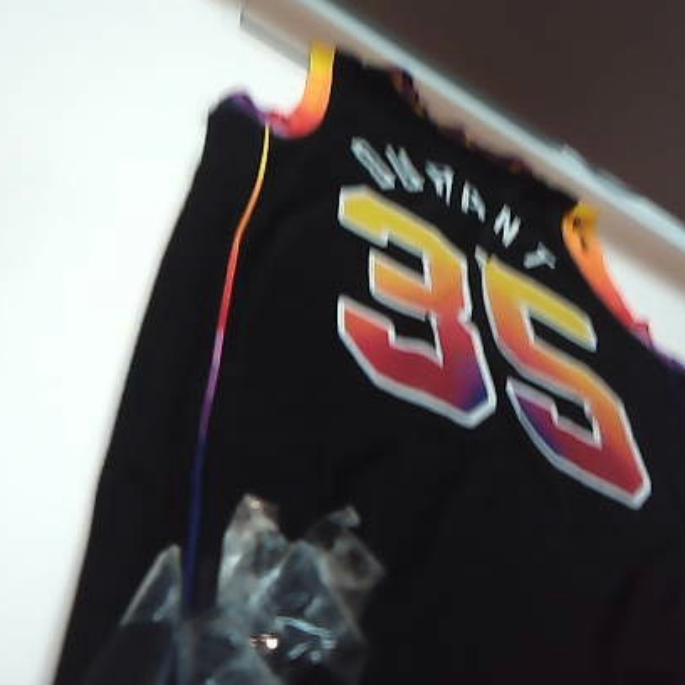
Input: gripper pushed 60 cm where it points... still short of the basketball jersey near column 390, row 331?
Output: No
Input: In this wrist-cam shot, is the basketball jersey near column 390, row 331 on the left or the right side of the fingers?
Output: right
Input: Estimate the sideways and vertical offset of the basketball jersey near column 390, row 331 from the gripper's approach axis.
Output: Right 7.4 cm, then down 13.9 cm
